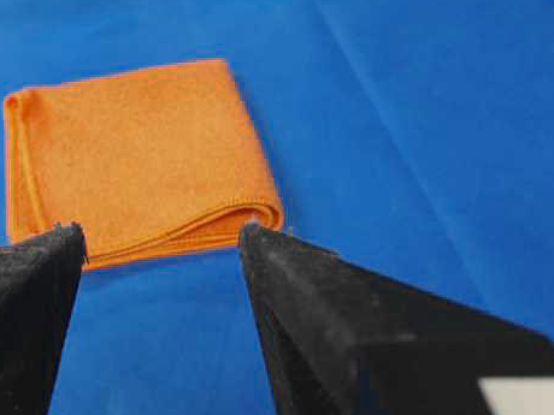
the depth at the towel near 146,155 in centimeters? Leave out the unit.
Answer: 45.3
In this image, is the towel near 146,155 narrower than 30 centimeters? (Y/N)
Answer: Y.
